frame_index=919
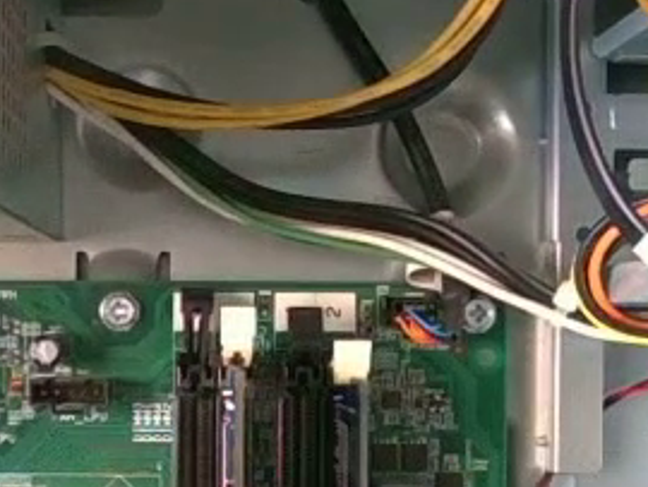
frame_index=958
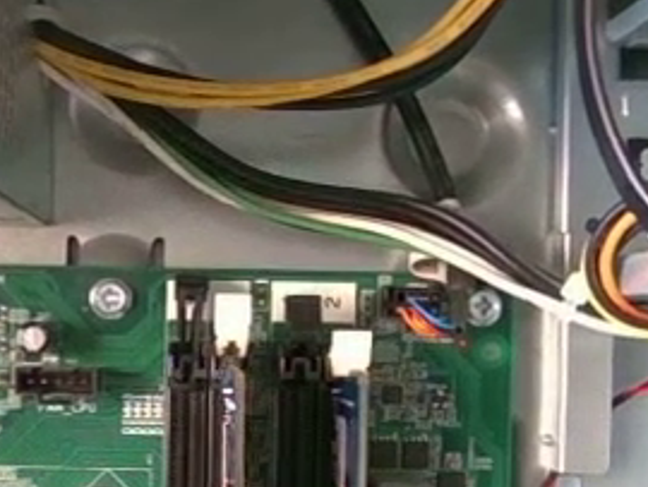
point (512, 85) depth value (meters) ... 0.21
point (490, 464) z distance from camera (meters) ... 0.19
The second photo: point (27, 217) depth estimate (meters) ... 0.18
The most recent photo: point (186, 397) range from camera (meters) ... 0.17
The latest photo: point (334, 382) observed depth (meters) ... 0.17
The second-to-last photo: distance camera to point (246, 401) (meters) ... 0.18
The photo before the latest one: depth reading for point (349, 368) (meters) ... 0.18
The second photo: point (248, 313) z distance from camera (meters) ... 0.17
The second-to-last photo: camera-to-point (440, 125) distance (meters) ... 0.21
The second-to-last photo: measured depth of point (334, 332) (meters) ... 0.19
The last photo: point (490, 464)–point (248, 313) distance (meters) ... 0.06
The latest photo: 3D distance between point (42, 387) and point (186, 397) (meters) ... 0.03
